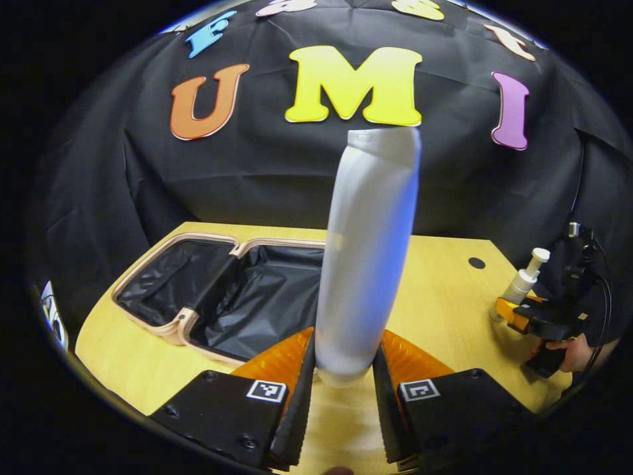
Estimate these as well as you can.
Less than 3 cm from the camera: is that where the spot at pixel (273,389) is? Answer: Nope
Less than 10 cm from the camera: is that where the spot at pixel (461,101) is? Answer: Nope
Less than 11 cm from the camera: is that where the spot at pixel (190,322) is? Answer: Nope
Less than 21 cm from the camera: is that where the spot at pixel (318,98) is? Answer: Nope
